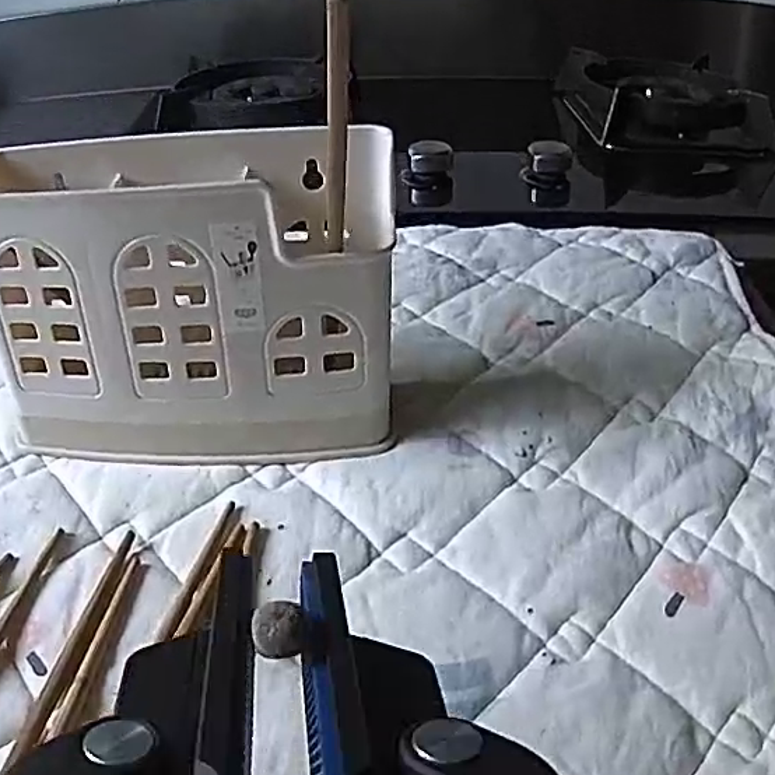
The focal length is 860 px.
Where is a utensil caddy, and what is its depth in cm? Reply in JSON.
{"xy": [169, 304], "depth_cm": 37.3}
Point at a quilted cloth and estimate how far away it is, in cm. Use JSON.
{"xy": [635, 563], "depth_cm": 33.6}
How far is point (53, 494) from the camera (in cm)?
40.6
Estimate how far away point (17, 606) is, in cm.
34.6
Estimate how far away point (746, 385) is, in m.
0.420
